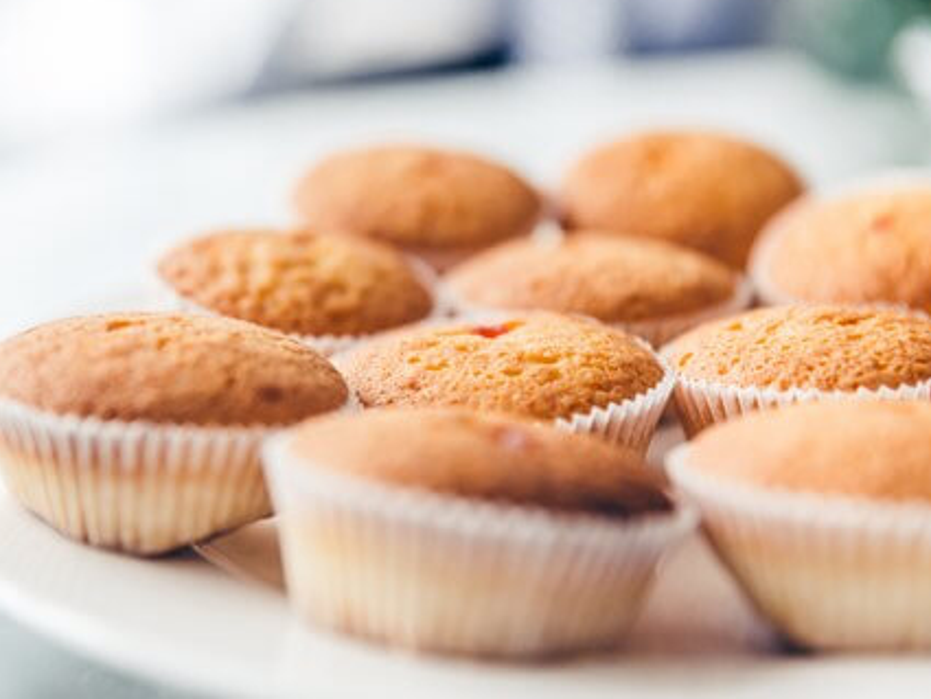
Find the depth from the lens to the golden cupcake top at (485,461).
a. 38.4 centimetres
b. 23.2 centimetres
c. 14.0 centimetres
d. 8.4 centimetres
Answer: a
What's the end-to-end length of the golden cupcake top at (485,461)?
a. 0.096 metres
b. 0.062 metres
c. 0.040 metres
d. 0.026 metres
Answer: b
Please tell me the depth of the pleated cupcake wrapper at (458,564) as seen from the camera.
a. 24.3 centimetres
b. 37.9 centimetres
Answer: b
